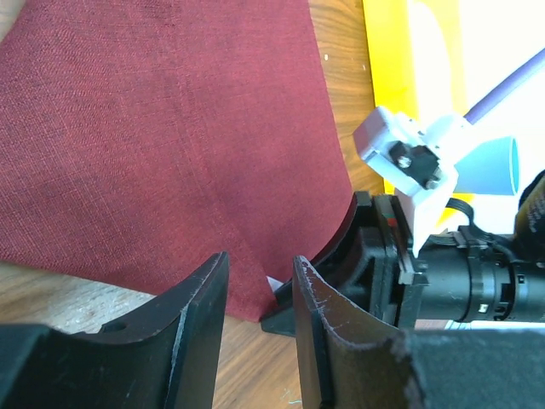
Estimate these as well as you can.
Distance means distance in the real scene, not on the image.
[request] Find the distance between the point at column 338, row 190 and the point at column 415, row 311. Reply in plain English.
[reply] The distance separating the point at column 338, row 190 and the point at column 415, row 311 is roughly 19 cm.
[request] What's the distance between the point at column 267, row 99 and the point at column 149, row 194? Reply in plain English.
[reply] The vector from the point at column 267, row 99 to the point at column 149, row 194 has a length of 14 cm.
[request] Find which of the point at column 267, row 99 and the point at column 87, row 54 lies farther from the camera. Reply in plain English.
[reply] Comparing how far the point at column 267, row 99 and the point at column 87, row 54 are from the camera, the farther is the point at column 267, row 99.
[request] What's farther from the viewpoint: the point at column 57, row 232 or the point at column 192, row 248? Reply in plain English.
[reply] Measured from the camera, the farther of the point at column 57, row 232 and the point at column 192, row 248 is the point at column 192, row 248.
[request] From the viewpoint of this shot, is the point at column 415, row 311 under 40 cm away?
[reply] Yep
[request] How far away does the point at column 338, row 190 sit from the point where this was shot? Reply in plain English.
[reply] The depth of the point at column 338, row 190 is 37 cm.
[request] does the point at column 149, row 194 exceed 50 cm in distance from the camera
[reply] Nope
